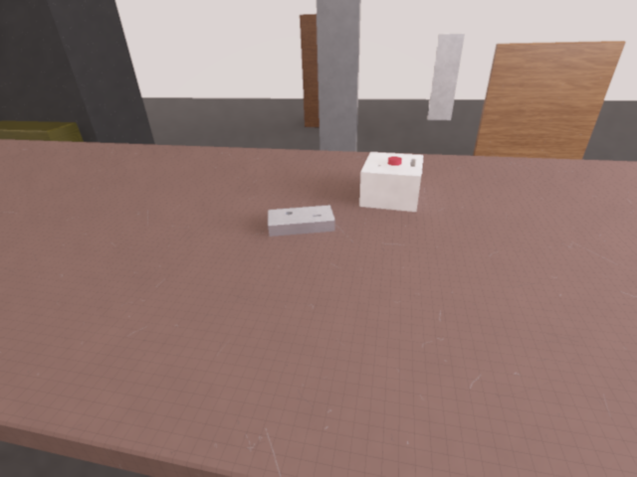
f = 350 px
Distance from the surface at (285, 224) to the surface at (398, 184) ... 7in
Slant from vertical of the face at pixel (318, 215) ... 90 degrees
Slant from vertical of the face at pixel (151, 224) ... 90 degrees
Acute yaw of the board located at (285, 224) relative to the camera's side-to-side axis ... 7 degrees
